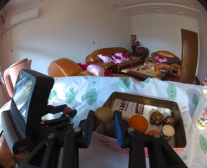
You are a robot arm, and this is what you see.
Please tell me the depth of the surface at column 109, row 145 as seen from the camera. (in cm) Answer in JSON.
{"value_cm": 13.0}
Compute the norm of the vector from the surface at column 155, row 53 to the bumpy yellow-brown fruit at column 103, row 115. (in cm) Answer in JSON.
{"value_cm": 407.7}
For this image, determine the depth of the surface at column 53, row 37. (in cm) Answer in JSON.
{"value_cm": 180.8}
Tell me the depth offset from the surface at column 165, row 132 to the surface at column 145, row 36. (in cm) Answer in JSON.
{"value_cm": 336.7}
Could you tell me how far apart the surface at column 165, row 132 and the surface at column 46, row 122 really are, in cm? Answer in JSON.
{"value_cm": 22.6}
